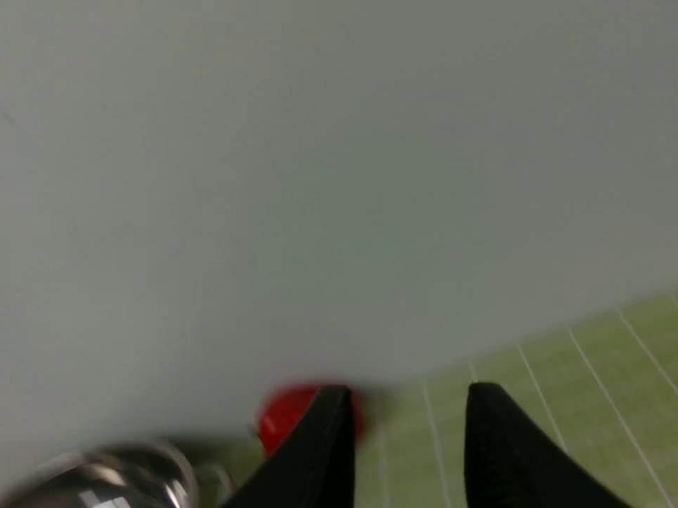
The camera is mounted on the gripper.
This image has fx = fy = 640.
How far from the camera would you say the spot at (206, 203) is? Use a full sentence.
The estimated depth of the spot at (206, 203) from the camera is 0.479 m.
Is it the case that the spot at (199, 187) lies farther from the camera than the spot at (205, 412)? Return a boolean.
false
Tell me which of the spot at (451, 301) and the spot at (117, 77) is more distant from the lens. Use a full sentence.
Comparing how far the spot at (451, 301) and the spot at (117, 77) are from the camera, the farther is the spot at (451, 301).
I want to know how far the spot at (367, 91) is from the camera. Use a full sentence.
From the lens, the spot at (367, 91) is about 0.436 m away.
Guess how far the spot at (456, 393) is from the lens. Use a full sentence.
The range from the camera to the spot at (456, 393) is 0.564 m.
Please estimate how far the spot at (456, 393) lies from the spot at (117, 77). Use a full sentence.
The distance separating the spot at (456, 393) and the spot at (117, 77) is roughly 0.368 m.
